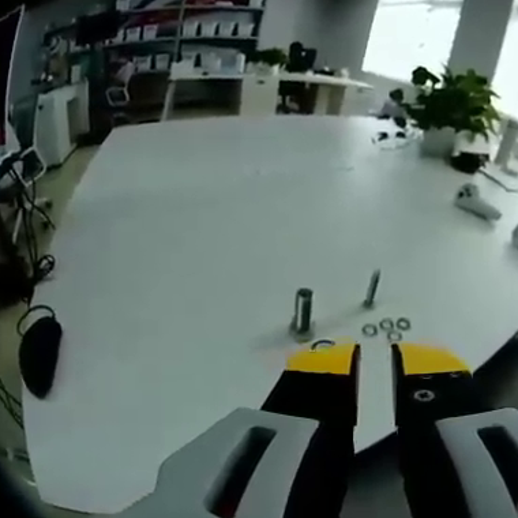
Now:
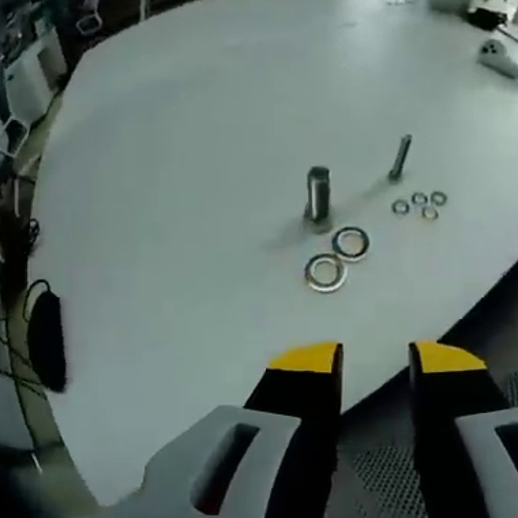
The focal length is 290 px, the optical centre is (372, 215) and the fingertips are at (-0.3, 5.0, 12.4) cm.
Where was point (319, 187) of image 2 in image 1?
[304, 304]
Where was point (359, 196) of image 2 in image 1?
[336, 317]
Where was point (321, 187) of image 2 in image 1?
[305, 305]
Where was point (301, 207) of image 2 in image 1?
[288, 319]
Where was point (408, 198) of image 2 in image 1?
[376, 323]
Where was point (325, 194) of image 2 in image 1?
[307, 311]
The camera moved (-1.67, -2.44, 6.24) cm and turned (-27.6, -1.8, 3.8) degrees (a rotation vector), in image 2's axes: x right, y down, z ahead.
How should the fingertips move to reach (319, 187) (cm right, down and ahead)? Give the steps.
Match in image 1: (304, 304)
Lens distortion: too large to triangulate
Depth by eye ≈ 22.6 cm
Right of the camera = (x − centre x) × depth ÷ focal length = (319 − 372) × 22.6 ÷ 290 = -4.1 cm
Down from the camera = (y − centre y) × depth ÷ focal length = (187 − 215) × 22.6 ÷ 290 = -2.2 cm
Offset = (right, down, depth) − fingertips = (-4.1, -2.2, 22.6) − (-0.3, 5.0, 12.4) = (-3.8, -7.2, 10.2) cm
Between the fingers? no
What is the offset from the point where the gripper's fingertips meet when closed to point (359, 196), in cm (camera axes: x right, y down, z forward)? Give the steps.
Match in image 1: (336, 317)
Lens distortion: too large to triangulate
Depth by eye ≈ 30.0 cm
Right of the camera = (x − centre x) × depth ÷ focal length = (359 − 372) × 30.0 ÷ 290 = -1.3 cm
Down from the camera = (y − centre y) × depth ÷ focal length = (196 − 215) × 30.0 ÷ 290 = -2.0 cm
Offset = (right, down, depth) − fingertips = (-1.3, -2.0, 30.0) − (-0.3, 5.0, 12.4) = (-1.0, -7.0, 17.6) cm
Between the fingers? no
